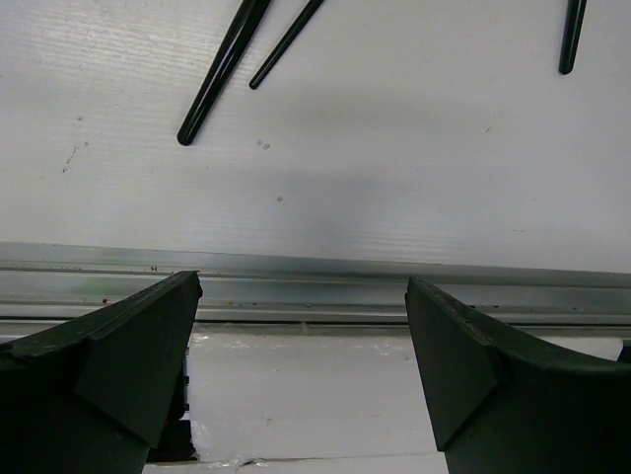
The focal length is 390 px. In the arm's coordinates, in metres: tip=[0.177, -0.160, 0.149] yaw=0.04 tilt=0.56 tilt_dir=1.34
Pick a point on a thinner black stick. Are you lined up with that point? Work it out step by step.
Thinner black stick: at (277, 51)
Spot straight below the gripper: (277, 198)
Offset right in the image ≈ 0.003 m
Offset up in the image ≈ 0.096 m
Image right, in the arm's axes = (cos(yaw), sin(yaw)) = (cos(0.04), sin(0.04)) = (0.999, 0.040)
Image up, in the arm's axes = (-sin(yaw), cos(yaw)) = (-0.040, 0.999)
Move = offset right * image right + offset up * image up = 0.003 * (0.999, 0.040) + 0.096 * (-0.040, 0.999) = (-0.001, 0.096) m
Goal = tip + move = (0.177, -0.160) + (-0.001, 0.096) = (0.176, -0.064) m
Length of the move = sqrt((-0.001)^2 + 0.096^2) = 0.096 m
Lined up (within 0.02 m)? 0.096 >= 0.02, so no
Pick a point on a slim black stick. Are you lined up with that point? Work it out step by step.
Slim black stick: at (573, 44)
Spot straight below the gripper: (277, 198)
Offset right in the image ≈ 0.206 m
Offset up in the image ≈ 0.104 m
Image right, in the arm's axes = (cos(yaw), sin(yaw)) = (cos(0.04), sin(0.04)) = (0.999, 0.040)
Image up, in the arm's axes = (-sin(yaw), cos(yaw)) = (-0.040, 0.999)
Move = offset right * image right + offset up * image up = 0.206 * (0.999, 0.040) + 0.104 * (-0.040, 0.999) = (0.202, 0.112) m
Goal = tip + move = (0.177, -0.160) + (0.202, 0.112) = (0.379, -0.048) m
Length of the move = sqrt(0.202^2 + 0.112^2) = 0.231 m
Lined up (within 0.02 m)? 0.231 >= 0.02, so no
